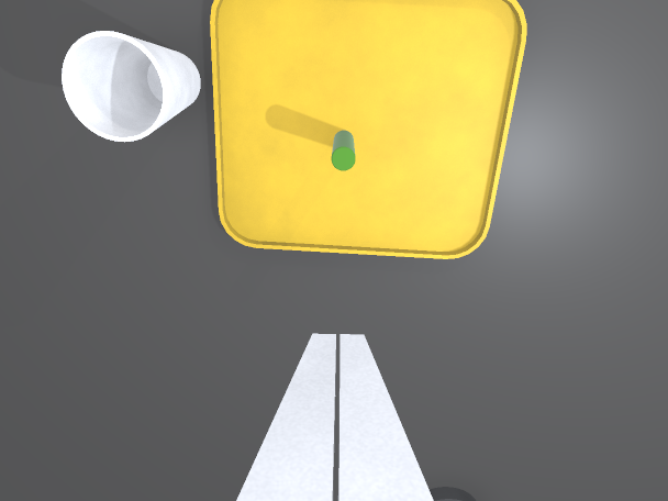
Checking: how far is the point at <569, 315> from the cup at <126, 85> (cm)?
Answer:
Around 46.8cm.
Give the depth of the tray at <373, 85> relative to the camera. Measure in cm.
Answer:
It's 39.2cm away.
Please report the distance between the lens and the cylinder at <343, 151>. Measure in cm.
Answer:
Looks like 33.4cm.
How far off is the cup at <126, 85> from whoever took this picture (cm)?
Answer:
Approximately 36.3cm.
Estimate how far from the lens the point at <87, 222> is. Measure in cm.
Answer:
I'd say 45.0cm.
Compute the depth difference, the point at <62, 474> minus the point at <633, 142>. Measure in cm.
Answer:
That's about 17.5cm.
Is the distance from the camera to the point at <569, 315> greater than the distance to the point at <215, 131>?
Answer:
yes
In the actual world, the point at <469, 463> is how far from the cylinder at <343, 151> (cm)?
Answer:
About 43.1cm, straight-line.
